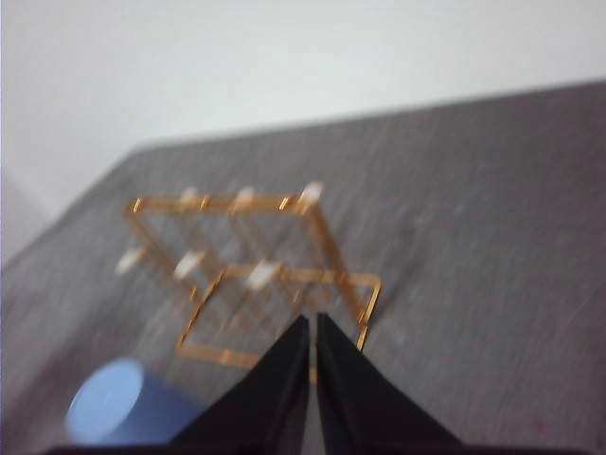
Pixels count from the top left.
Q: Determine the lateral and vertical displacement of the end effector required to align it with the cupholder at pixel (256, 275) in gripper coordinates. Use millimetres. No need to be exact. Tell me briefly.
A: It's 40 millimeters to the left and 73 millimeters down.
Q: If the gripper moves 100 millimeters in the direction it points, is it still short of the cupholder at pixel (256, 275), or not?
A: Yes
